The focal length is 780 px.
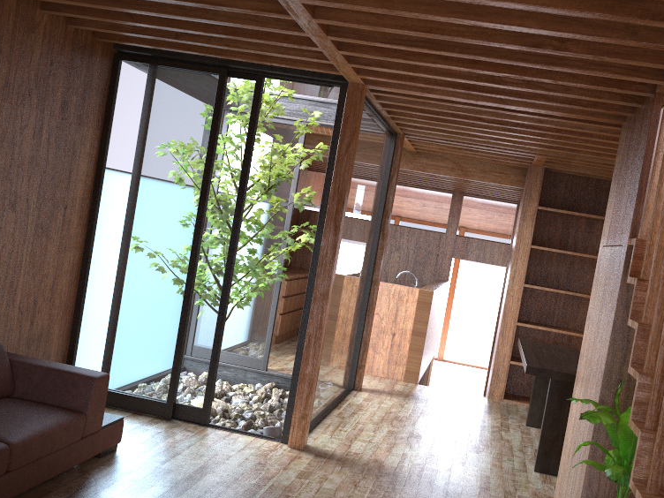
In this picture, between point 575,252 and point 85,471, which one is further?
point 575,252

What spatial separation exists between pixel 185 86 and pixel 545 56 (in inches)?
96.5

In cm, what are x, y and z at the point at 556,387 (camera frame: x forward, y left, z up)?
(516, -151, -93)

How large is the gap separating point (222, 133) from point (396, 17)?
6.44ft

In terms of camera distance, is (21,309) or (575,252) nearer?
(21,309)

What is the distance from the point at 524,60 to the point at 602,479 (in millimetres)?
2022

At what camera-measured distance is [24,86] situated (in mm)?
4311

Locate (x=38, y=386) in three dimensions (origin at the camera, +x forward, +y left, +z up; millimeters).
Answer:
(3996, 1467, -689)

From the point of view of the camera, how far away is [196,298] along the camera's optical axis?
510cm

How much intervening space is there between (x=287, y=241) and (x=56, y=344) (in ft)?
5.85

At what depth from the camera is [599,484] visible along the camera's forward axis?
12.1 ft

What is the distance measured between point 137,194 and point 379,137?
1982 millimetres

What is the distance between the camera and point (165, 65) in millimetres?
5089

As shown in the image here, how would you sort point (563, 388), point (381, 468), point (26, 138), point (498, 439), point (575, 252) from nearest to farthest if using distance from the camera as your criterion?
1. point (26, 138)
2. point (381, 468)
3. point (563, 388)
4. point (498, 439)
5. point (575, 252)

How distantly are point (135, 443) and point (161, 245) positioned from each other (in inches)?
50.2

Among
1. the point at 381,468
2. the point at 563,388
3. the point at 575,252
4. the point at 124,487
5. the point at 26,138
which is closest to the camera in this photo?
the point at 124,487

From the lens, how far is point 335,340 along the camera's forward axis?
5.82m

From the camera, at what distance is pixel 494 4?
9.16 feet

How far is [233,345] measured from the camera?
283 inches

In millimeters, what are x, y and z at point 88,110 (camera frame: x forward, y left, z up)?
(4976, 1508, 857)

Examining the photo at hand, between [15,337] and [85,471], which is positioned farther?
[15,337]

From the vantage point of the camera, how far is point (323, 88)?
7016 mm

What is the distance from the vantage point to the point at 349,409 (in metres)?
6.16
